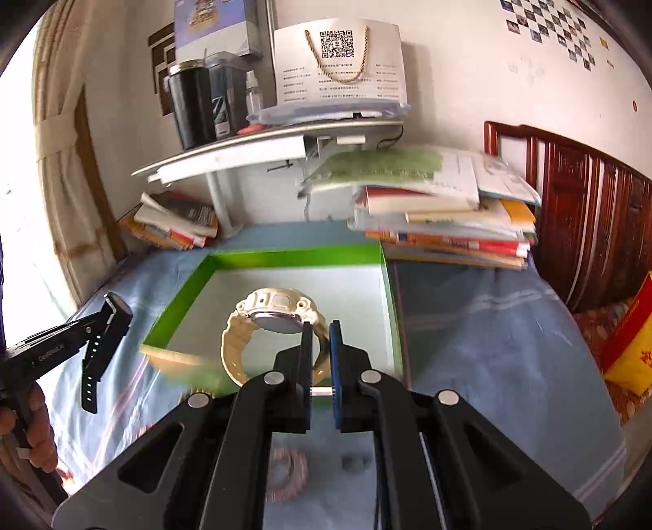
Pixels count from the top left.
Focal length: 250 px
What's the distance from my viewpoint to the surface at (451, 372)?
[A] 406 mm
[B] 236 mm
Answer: [B]
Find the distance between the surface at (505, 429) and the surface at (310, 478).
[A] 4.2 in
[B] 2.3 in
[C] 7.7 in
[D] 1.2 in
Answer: [C]
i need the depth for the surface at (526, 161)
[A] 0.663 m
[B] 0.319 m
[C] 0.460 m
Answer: [C]
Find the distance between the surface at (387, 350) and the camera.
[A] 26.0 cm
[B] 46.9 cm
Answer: [A]
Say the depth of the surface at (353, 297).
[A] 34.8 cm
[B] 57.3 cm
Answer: [A]
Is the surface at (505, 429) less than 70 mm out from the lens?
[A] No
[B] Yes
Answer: [A]
